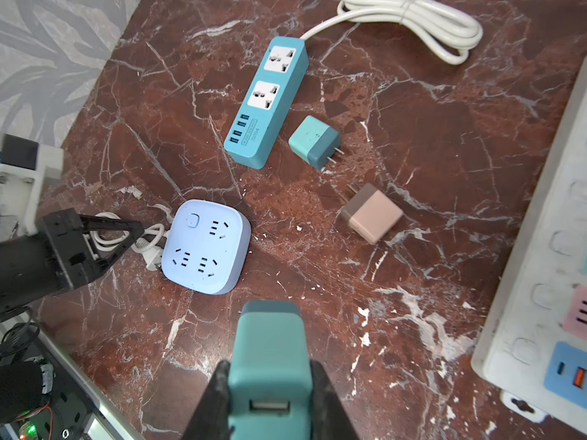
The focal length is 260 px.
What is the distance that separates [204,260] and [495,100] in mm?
349

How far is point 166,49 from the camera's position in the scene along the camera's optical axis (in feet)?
1.434

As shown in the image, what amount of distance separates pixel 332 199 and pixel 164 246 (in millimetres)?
229

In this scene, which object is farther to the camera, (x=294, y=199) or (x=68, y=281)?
(x=294, y=199)

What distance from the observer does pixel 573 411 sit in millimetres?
201

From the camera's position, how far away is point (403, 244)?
10.98 inches

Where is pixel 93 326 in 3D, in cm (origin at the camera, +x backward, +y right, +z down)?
(-33.5, -28.4, 14.1)

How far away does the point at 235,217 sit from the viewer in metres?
0.295

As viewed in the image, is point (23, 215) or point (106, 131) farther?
point (106, 131)

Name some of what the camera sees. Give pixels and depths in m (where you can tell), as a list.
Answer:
- pink-brown charger [371, 216]: 0.266 m
- long white strip [584, 231]
- block [206, 246]: 0.293 m
- teal plug [270, 368]: 0.078 m

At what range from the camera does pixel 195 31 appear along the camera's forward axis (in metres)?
0.431

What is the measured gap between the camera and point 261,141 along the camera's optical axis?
311 millimetres

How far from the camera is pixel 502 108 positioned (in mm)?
292

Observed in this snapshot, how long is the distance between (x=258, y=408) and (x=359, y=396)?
21.7 centimetres

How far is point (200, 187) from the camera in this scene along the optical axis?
352 mm

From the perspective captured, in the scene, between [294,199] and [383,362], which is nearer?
[383,362]

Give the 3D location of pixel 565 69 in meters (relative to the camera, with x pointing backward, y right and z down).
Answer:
(-0.288, 0.262, -0.138)

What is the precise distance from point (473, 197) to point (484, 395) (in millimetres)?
165
